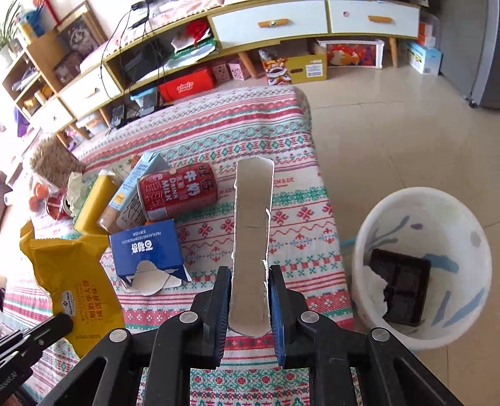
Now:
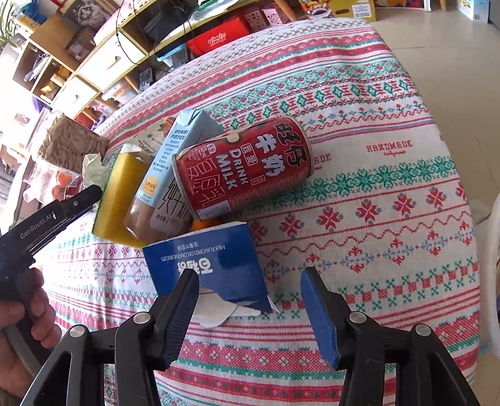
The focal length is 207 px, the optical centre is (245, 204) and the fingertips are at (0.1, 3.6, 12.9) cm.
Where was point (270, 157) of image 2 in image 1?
[192, 184]
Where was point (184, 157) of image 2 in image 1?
[144, 180]
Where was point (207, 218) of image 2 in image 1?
[153, 219]
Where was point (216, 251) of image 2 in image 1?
[155, 236]
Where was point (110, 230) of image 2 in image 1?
[87, 226]
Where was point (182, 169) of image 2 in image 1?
[141, 186]
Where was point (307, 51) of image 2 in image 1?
[239, 114]
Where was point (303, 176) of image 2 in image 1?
[212, 198]
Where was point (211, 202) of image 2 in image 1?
[155, 207]
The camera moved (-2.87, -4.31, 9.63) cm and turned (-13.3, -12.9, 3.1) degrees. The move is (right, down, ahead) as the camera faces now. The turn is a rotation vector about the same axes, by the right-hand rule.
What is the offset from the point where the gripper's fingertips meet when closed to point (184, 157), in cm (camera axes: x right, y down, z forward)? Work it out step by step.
Match in image 1: (144, 180)
Lens distortion: small
With the camera's turn undone = (144, 180) rotated by (13.3, 12.9, -3.1) degrees = (191, 137)
Parallax in y = 137 − 157 = -20 px
Pixels from centre = 137 − 204 = -67 px
Depth = (focal length × move down − pixels from centre × move ahead) ÷ parallax = (207 × (-4.31) − (-67) × 9.63) ÷ (-20) = (-892.17 − (-645.21)) ÷ (-20) = -246.96 ÷ (-20) = 12.3 cm
Right of the camera ≈ -3.8 cm
Down from the camera ≈ -2.9 cm
From the fingertips = (right, down, depth) − fingertips = (-3.8, -2.9, 12.3) − (0.1, 3.6, 12.9) = (-3.9, -6.5, -0.6) cm
Would closing now pinch that exact spot? no
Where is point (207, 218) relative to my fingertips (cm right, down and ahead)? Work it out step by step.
Match in image 1: (153, 219)
Lens distortion: small
With the camera's turn undone = (153, 219) rotated by (13.3, 12.9, -3.1) degrees = (204, 175)
Parallax in y = 175 − 218 = -43 px
Pixels from centre = 175 − 204 = -29 px
Depth = (focal length × move down − pixels from centre × move ahead) ÷ parallax = (207 × (-4.31) − (-29) × 9.63) ÷ (-43) = (-892.17 − (-279.27)) ÷ (-43) = -612.9 ÷ (-43) = 14.3 cm
Right of the camera = (x − centre x) × depth ÷ focal length = (207 − 245) × 14.3 ÷ 207 = -2.6 cm
Down from the camera = (y − centre y) × depth ÷ focal length = (218 − 204) × 14.3 ÷ 207 = 1.0 cm
From the fingertips = (right, down, depth) − fingertips = (-2.6, 1.0, 14.3) − (0.1, 3.6, 12.9) = (-2.7, -2.6, 1.4) cm
Would closing now pinch that exact spot? no
